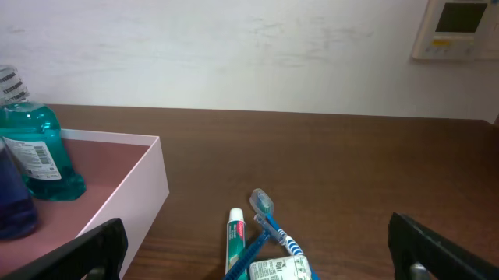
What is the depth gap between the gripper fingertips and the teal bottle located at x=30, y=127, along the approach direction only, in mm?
184
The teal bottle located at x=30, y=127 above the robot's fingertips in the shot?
Yes
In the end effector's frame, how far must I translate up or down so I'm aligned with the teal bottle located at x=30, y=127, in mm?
down by 33
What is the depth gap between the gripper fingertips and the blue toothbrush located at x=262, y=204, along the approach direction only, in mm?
183
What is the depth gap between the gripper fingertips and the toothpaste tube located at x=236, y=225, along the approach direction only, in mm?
143
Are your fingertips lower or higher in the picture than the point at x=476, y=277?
Higher
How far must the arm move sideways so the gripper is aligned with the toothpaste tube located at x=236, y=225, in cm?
left by 1.3
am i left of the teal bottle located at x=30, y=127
No
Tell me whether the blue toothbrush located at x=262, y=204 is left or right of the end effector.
right
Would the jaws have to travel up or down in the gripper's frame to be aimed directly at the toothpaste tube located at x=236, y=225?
down
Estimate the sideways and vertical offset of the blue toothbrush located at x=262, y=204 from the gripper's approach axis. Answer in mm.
right by 18 and down by 136
